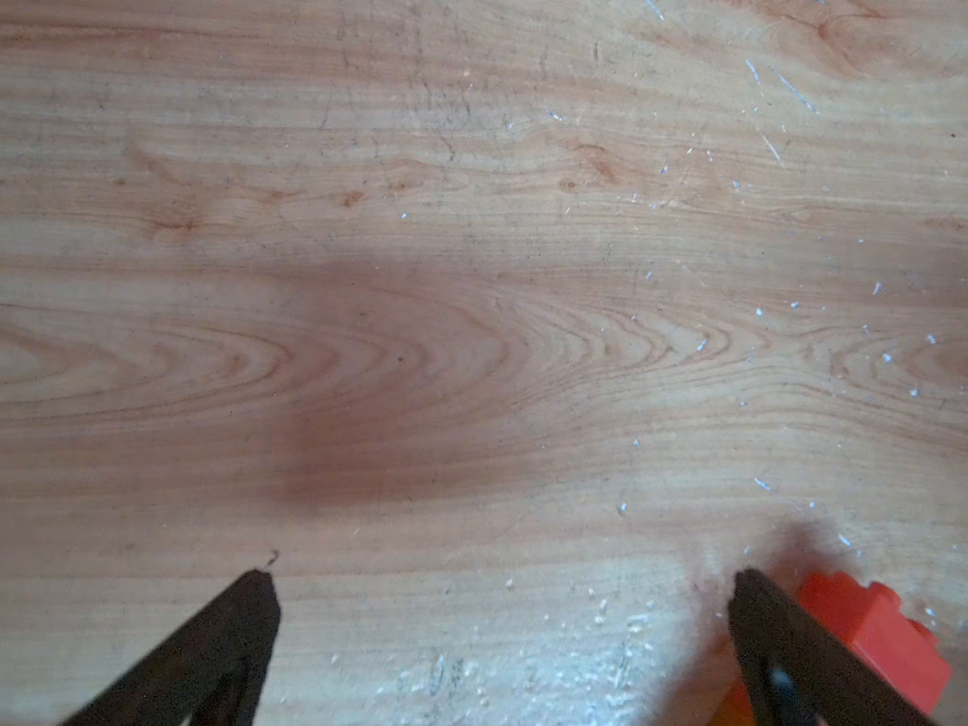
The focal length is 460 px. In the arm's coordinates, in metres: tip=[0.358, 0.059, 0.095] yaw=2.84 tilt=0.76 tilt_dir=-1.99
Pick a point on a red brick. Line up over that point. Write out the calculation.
Red brick: at (866, 631)
Where the gripper would land: (474, 542)
Offset right in the picture ~ 0.127 m
Offset up in the picture ~ -0.023 m
Picture right, in the arm's axes = (cos(yaw), sin(yaw)) = (cos(2.84), sin(2.84)) = (-0.955, 0.297)
Picture up, in the arm's axes = (-sin(yaw), cos(yaw)) = (-0.297, -0.955)
Move = offset right * picture right + offset up * picture up = 0.127 * (-0.955, 0.297) + (-0.023) * (-0.297, -0.955) = (-0.114, 0.060) m
New position = tip + move = (0.358, 0.059) + (-0.114, 0.060) = (0.244, 0.119) m
Distance to move = sqrt((-0.114)**2 + 0.060**2) = 0.129 m
Lined up before the move (within 0.02 m)? 0.129 >= 0.02, so no
